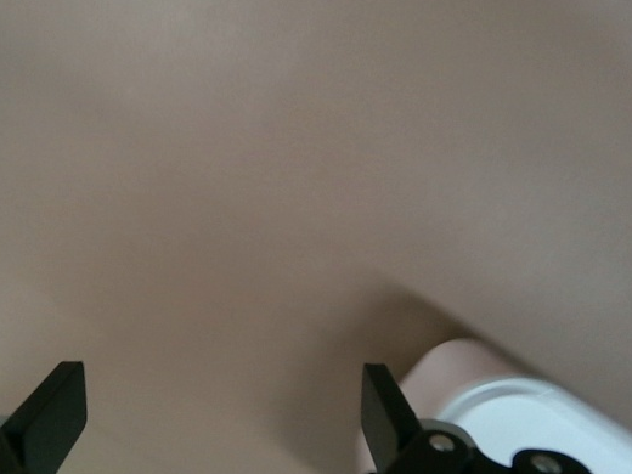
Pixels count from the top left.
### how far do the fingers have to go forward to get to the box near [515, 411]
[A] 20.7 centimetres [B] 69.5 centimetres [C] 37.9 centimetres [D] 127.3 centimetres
[A]

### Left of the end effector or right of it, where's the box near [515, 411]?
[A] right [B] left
[A]

